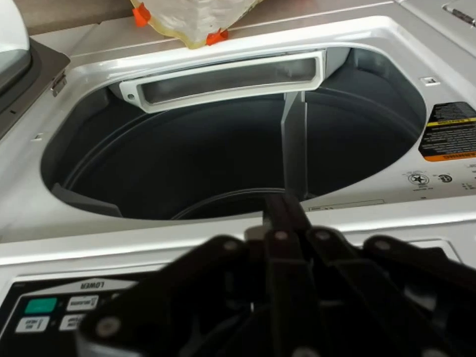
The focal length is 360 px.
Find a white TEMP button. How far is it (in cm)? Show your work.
Pixel: (81, 303)
Edges: (67, 303), (97, 302)
Apparent span = √((97 - 67)² + (303 - 302)²) = 30 px
Real span ≈ 2.4 cm
Depth = focal length · real span / apparent span = 360 · 2.4 / 30 = 28.8 cm
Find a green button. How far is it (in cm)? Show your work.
Pixel: (39, 305)
Edges: (26, 307), (55, 304)
Apparent span = √((55 - 26)² + (307 - 304)²) = 29 px
Real span ≈ 2.4 cm
Depth = focal length · real span / apparent span = 360 · 2.4 / 29 = 29.8 cm
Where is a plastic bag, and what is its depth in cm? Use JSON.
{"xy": [191, 20], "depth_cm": 70.3}
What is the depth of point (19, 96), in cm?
56.3
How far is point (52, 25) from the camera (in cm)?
100.1
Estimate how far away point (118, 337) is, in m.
0.083
